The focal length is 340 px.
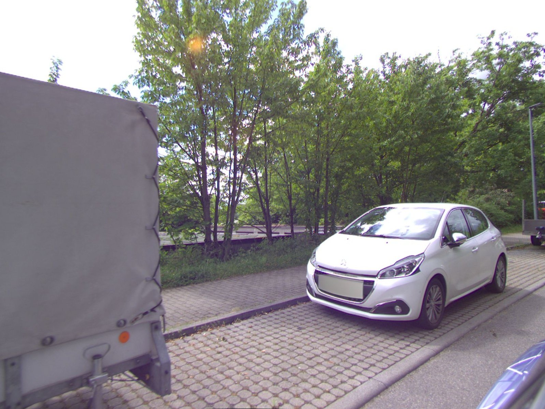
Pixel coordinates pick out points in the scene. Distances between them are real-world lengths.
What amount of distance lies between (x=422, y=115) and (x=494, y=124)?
479 inches

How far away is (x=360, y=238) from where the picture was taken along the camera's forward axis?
4766mm

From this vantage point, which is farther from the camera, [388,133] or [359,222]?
[388,133]

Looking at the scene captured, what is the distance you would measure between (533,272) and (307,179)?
19.5 ft

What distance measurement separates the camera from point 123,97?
1916mm

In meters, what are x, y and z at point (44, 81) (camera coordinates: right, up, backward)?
(-1.13, 0.59, -1.60)

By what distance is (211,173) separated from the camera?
9.89 meters

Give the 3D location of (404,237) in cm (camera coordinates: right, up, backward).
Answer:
(170, -41, -454)

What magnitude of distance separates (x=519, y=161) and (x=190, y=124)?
76.5 ft

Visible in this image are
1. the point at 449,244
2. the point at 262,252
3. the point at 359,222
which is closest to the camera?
the point at 449,244

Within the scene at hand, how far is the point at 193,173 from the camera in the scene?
9595 mm

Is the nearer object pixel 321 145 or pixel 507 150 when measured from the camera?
pixel 321 145

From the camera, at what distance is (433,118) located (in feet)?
40.8

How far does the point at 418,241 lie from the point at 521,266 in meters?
5.38

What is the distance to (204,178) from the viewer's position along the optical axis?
31.5 ft

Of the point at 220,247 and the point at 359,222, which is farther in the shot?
the point at 220,247

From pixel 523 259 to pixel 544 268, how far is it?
1202mm

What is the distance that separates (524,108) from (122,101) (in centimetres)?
2699

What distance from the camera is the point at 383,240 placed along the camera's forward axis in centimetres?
458

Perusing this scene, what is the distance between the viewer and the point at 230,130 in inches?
338

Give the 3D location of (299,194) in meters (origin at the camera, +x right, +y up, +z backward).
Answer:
(0.94, 0.35, -12.25)

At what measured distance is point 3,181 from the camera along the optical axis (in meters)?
1.45

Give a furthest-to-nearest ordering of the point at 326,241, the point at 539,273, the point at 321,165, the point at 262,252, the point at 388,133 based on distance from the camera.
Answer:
the point at 388,133 → the point at 321,165 → the point at 262,252 → the point at 539,273 → the point at 326,241
